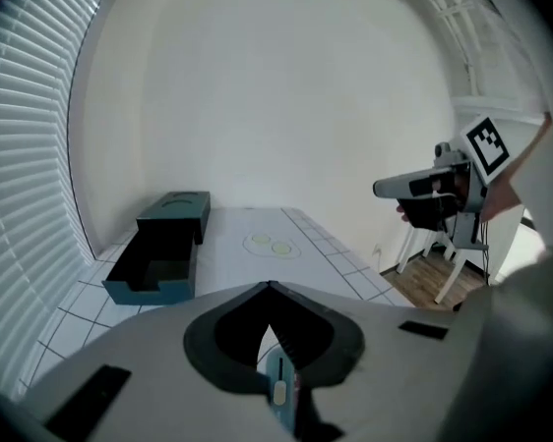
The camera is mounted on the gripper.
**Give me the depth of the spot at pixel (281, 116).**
About 49.5 cm.

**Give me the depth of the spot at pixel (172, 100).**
About 35.1 cm.

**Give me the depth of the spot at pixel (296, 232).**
About 46.7 cm.

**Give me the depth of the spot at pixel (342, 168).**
About 66.0 cm.

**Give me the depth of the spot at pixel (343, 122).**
About 57.6 cm.

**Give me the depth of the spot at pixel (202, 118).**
About 41.2 cm.

